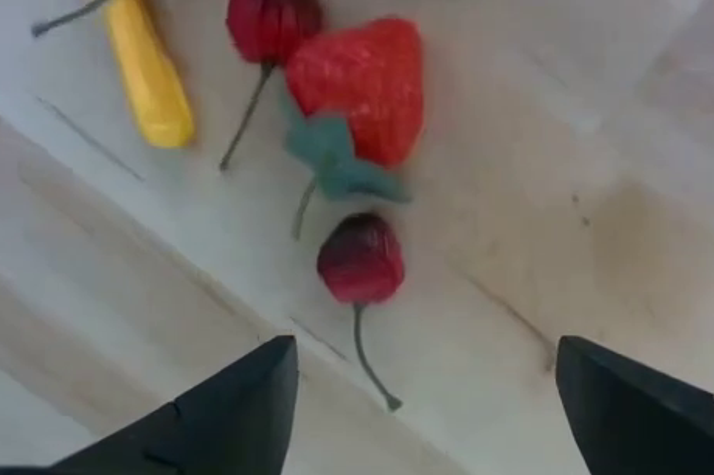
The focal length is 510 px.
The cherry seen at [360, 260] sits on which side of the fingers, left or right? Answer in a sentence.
Horizontally, the cherry seen at [360, 260] is offset from the gripper to the left.
